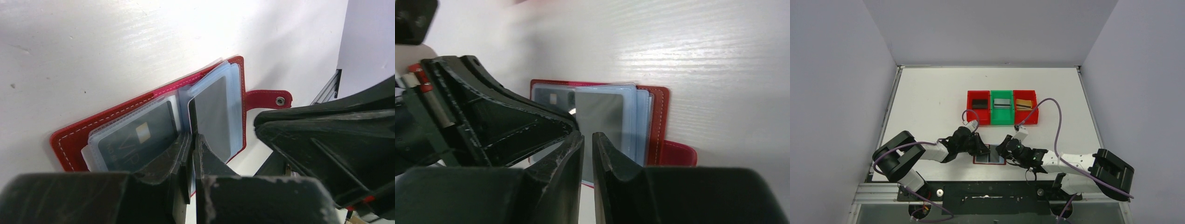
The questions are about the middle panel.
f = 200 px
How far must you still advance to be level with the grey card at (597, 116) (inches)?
1.2
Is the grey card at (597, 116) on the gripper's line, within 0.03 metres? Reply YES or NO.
YES
